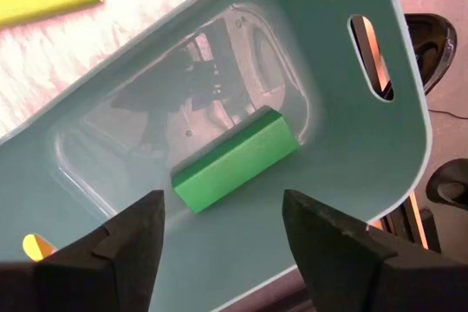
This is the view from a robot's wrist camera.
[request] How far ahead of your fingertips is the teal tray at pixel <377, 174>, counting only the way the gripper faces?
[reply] 45 mm or so.
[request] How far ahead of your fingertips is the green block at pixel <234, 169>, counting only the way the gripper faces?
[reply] 90 mm or so.
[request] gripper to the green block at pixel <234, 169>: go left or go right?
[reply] Easy: right.
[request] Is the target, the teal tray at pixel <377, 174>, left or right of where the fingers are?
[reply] Looks like right.
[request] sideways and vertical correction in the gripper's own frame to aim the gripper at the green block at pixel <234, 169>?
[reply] It's 18 mm to the right and 24 mm down in the gripper's frame.
